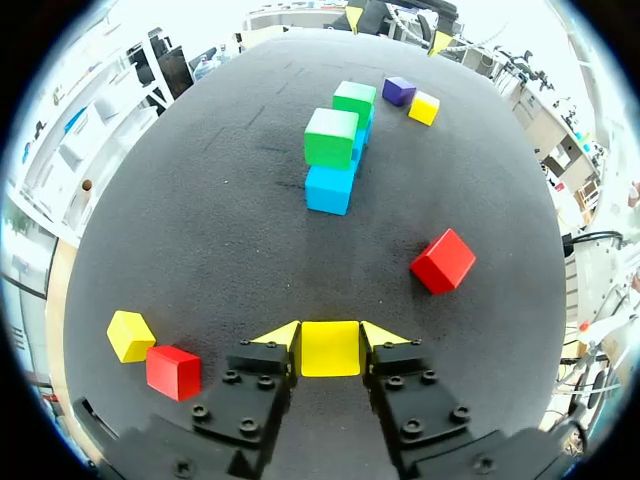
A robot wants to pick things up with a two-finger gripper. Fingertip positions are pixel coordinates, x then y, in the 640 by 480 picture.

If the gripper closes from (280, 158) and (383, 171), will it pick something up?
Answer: Yes

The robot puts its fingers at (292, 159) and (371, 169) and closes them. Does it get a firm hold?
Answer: Yes

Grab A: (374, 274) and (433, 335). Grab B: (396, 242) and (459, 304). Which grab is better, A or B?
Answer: B

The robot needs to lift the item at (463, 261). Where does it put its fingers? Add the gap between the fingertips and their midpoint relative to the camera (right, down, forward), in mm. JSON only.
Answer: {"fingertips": [[426, 312], [441, 226]], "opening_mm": 70, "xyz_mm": [78, 16, 140]}

